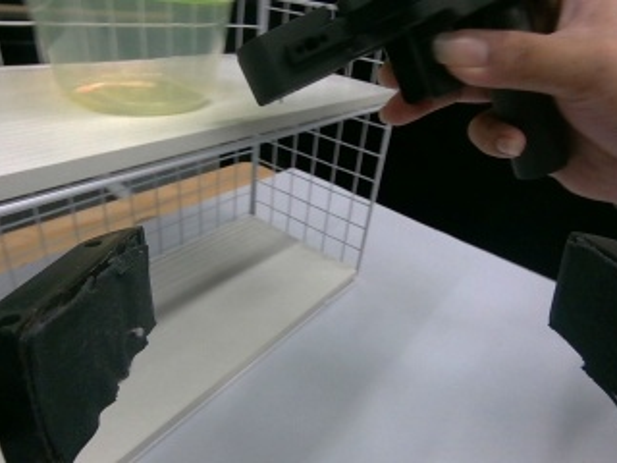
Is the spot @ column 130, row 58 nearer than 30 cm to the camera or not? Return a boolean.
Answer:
True
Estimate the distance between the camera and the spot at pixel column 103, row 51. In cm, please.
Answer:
About 18.3 cm
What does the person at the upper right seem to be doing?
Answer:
holding a black device
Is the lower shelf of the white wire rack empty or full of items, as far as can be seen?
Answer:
empty
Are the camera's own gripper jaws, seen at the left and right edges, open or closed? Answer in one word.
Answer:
Open
